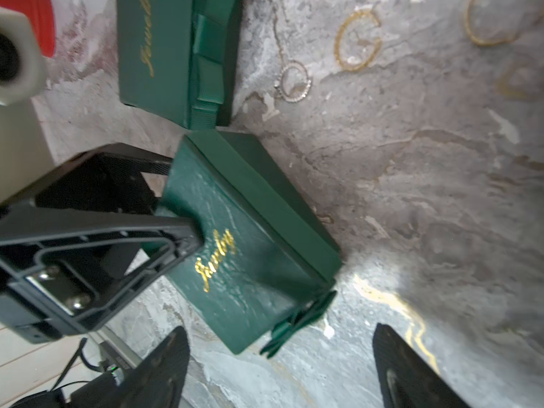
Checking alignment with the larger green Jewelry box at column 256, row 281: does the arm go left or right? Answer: Going by the photo, left.
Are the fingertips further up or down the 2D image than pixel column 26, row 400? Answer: The fingertips are further up in the 2D image.
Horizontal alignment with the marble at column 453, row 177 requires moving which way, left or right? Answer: My answer: right.
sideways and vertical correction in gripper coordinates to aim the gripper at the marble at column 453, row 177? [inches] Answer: It's 2.5 inches right and 2.2 inches up.
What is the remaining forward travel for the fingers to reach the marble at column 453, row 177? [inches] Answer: It's 0.9 inches.
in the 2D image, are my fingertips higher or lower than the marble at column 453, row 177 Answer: In the 2D image, the fingertips appear lower than the marble at column 453, row 177.
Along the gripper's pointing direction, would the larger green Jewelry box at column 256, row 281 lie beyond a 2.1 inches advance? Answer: no
